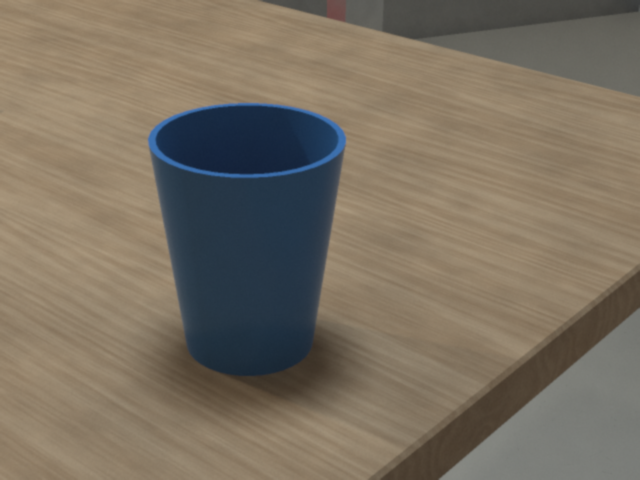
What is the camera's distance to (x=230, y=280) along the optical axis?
450 mm

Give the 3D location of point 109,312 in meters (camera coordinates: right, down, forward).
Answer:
(-0.098, 0.034, 0.522)

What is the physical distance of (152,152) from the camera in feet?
1.454

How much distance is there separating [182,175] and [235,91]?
0.372 meters

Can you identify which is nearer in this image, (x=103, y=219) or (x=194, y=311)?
(x=194, y=311)

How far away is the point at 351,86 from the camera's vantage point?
31.82 inches

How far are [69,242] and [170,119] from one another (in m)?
0.139

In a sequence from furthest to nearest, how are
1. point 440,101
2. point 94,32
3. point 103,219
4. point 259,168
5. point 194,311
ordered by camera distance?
point 94,32, point 440,101, point 103,219, point 259,168, point 194,311

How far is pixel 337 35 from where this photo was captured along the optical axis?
918 millimetres

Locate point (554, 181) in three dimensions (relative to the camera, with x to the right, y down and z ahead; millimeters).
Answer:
(139, -35, 665)

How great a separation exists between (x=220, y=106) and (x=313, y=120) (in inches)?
1.65

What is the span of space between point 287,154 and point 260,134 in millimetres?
15

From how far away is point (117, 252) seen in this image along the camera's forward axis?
1.888 feet

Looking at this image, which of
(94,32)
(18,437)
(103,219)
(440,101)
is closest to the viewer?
(18,437)

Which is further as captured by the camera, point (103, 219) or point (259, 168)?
point (103, 219)

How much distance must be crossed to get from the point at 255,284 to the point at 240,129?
0.080 meters

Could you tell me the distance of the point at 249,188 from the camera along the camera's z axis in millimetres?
425

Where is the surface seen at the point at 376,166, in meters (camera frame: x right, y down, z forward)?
(0.034, -0.045, 0.680)

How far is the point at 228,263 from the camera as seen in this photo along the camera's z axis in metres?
0.446

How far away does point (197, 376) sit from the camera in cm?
47.7

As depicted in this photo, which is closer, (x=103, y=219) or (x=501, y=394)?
(x=501, y=394)

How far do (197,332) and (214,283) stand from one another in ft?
0.106

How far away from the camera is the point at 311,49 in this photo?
34.79 inches
